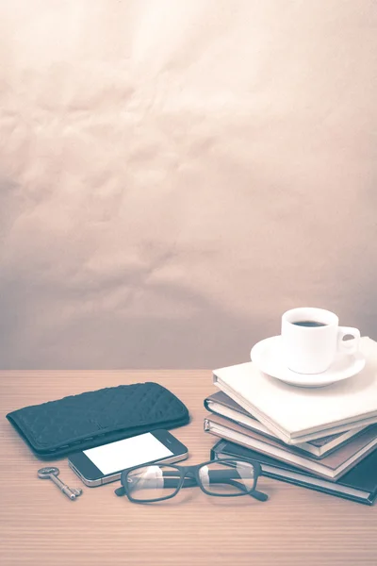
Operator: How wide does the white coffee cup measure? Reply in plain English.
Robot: Measured across, the white coffee cup comes to 2.5 inches.
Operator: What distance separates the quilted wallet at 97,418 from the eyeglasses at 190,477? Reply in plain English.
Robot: Straight-line distance, the quilted wallet at 97,418 to the eyeglasses at 190,477: 5.6 inches.
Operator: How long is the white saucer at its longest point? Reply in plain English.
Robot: The length of the white saucer is about 4.5 inches.
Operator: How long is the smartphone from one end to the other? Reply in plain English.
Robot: In real life, the smartphone is about 4.4 inches long.
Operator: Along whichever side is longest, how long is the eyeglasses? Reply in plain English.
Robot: Lengthwise, the eyeglasses comes in at around 5.5 inches.
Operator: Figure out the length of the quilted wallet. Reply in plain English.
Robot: Tip to tip, the quilted wallet measures about 7.0 inches.
